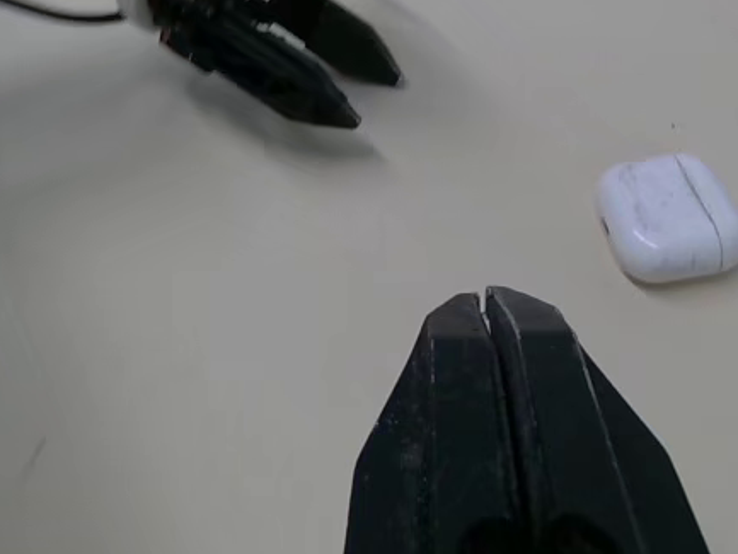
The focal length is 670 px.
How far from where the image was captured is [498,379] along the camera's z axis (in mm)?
71

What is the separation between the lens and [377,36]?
33.6 centimetres

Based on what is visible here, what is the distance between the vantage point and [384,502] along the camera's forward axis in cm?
6.2

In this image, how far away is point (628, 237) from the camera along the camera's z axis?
236mm

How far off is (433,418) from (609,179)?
0.21 m

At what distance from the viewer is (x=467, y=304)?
8.8 cm

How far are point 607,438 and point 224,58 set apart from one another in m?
0.28

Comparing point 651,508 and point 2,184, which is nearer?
point 651,508

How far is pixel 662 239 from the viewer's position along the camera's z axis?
230 mm

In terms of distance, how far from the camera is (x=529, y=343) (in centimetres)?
7.3

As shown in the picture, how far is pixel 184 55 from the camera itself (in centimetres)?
31.4

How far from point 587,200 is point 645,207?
0.03m

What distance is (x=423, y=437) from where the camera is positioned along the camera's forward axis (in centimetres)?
6.5

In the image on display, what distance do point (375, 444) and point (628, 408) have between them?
1.05 inches

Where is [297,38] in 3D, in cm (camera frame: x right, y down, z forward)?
(-3.6, -12.1, 33.8)

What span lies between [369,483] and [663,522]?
27 mm

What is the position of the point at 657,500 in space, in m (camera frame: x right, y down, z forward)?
(0.026, 0.020, 0.060)

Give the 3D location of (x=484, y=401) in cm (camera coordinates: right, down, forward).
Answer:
(1.2, 1.3, 6.7)
